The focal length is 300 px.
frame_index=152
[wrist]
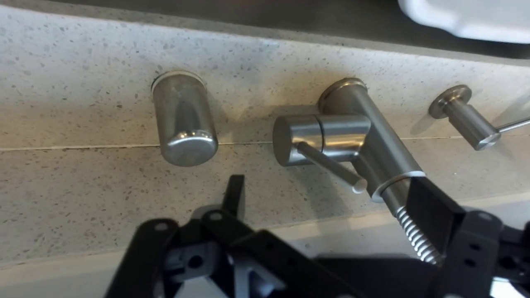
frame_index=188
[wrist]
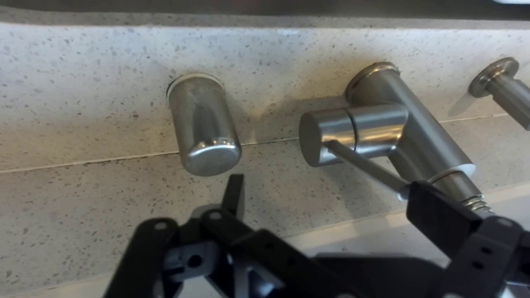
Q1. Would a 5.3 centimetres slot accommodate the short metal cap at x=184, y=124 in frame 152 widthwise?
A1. Yes

